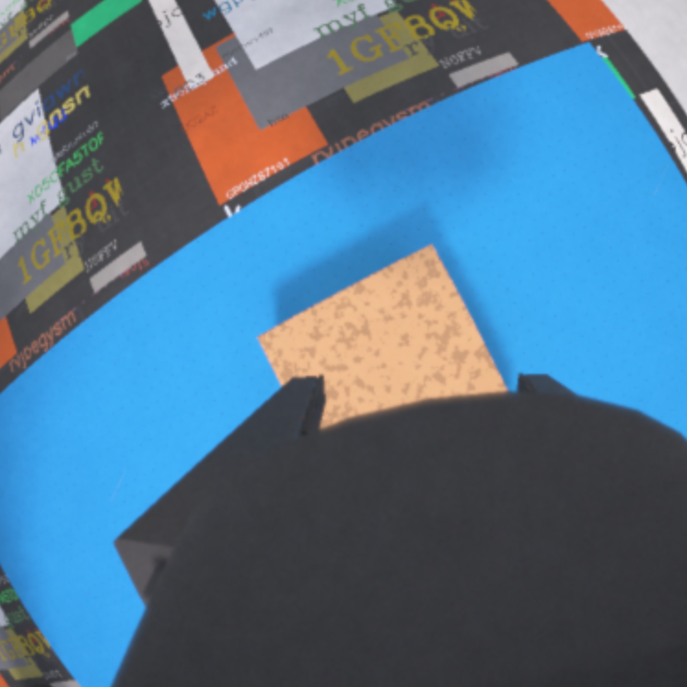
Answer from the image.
alignment offset from the tool axis to the spot at pixel (104,477): 17.8 centimeters left, 11.0 centimeters down
gripper translation to the spot at pixel (398,396): 0.3 centimeters left, 3.8 centimeters down, 6.7 centimeters forward
the box at (385,341) approach depth from the jaw tips: 7.6 centimeters
gripper advance to level with the spot at pixel (104,477): 8.3 centimeters
fingertip approach distance the spot at pixel (273,288): 12.0 centimeters
side offset from the gripper to the box at (385,341): 0.9 centimeters left
